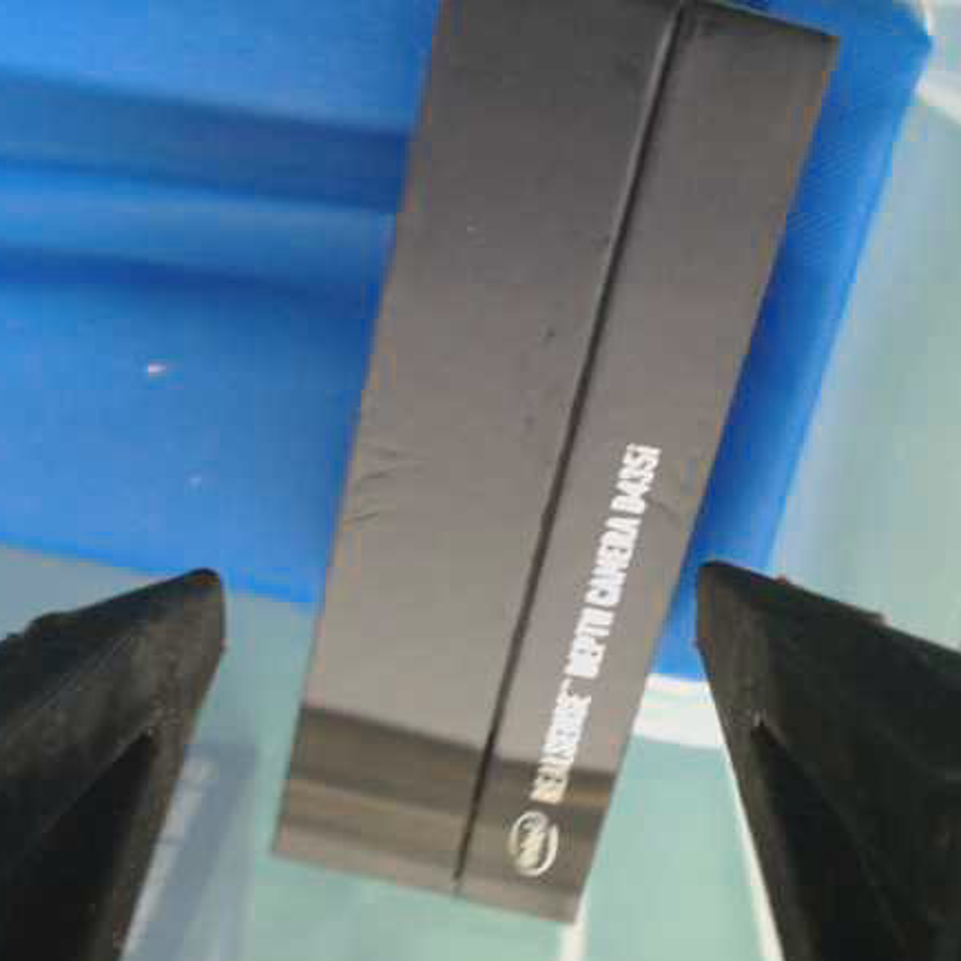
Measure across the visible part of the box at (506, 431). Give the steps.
Actual span ≈ 5.0 cm
Edges: (363, 399), (704, 477)
Span in pixels = √((704 − 363)² + (477 − 399)²) = 350 px
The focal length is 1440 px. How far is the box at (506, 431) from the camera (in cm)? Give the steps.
Depth = focal length × actual span / span in pixels = 1440 × 5.0 / 350 = 20.6 cm
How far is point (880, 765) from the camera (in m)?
0.11
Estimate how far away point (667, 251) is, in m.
0.20
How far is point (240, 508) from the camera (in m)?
0.32
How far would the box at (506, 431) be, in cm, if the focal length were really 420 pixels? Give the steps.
Depth = focal length × actual span / span in pixels = 420 × 5.0 / 350 = 6.0 cm
